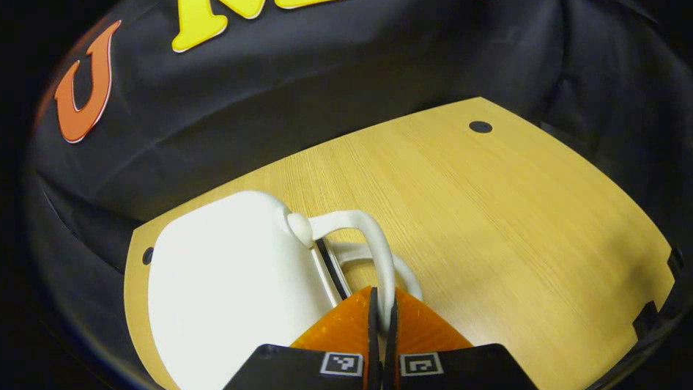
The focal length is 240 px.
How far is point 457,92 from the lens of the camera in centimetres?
45.5

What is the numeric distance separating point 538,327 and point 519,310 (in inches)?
1.42

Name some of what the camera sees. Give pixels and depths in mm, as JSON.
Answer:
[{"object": "small white hard-shell suitcase", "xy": [228, 278], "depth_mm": 154}, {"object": "wooden table", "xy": [506, 219], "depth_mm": 245}]

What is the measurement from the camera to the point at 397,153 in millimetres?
392

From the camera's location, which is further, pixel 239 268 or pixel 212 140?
pixel 212 140

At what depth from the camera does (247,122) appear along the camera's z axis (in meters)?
0.39

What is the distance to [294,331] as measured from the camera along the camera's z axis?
0.13m

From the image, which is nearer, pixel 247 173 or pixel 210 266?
pixel 210 266

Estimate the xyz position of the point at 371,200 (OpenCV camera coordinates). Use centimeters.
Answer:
(3.5, 0.9, 32.9)

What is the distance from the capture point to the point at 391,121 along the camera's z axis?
1.571 feet

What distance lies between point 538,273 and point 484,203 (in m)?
0.13

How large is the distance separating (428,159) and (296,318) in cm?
32.7

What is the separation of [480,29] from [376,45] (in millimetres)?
261

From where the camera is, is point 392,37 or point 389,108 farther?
point 389,108

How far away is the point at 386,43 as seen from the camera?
1.124ft

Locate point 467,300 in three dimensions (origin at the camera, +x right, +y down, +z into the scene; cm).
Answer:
(12.0, 12.7, 19.4)

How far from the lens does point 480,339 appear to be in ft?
0.52

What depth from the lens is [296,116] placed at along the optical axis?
1.362ft
